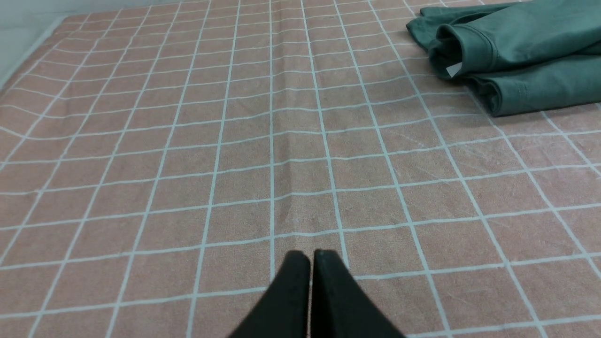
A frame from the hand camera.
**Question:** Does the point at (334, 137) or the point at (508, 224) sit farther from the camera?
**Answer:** the point at (334, 137)

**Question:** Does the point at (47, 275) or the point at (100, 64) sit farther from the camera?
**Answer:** the point at (100, 64)

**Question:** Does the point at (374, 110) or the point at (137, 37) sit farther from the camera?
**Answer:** the point at (137, 37)

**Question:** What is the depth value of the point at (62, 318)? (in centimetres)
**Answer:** 25.6 centimeters

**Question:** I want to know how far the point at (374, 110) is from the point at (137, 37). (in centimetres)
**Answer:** 37.5 centimeters

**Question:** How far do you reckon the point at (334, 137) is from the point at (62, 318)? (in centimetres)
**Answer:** 23.8 centimeters

